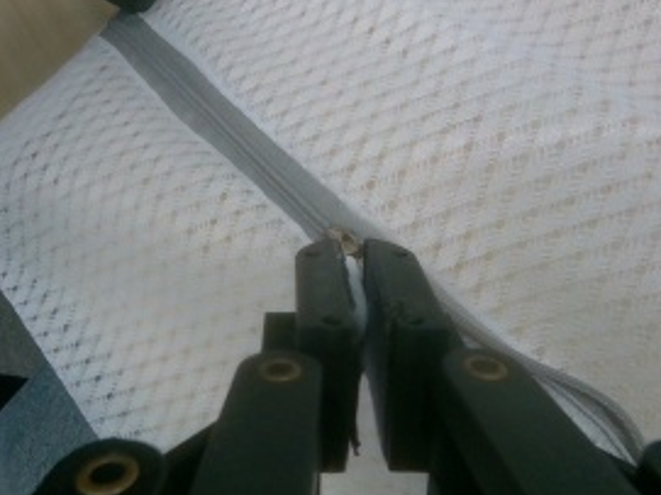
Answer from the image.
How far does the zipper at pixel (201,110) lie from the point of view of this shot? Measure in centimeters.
Roughly 17 centimeters from the viewpoint.

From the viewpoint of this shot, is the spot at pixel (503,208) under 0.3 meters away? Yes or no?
yes

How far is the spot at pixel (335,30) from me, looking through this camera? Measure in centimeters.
The depth is 17 centimeters.

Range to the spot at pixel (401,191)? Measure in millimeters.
It's roughly 151 millimeters from the lens.

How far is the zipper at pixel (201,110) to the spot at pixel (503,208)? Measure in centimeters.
The distance is about 10 centimeters.

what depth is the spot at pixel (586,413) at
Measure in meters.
Estimated at 0.13 meters.

